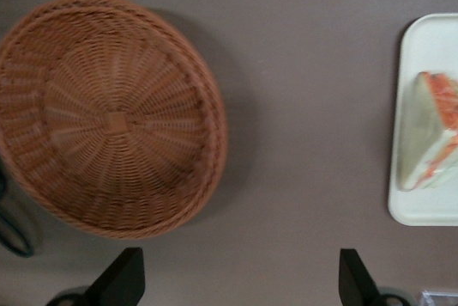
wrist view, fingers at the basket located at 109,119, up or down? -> up
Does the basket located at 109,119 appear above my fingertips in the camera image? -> yes
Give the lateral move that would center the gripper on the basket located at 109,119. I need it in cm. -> left: 19.6
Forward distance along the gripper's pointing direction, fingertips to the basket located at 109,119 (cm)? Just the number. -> 28.3
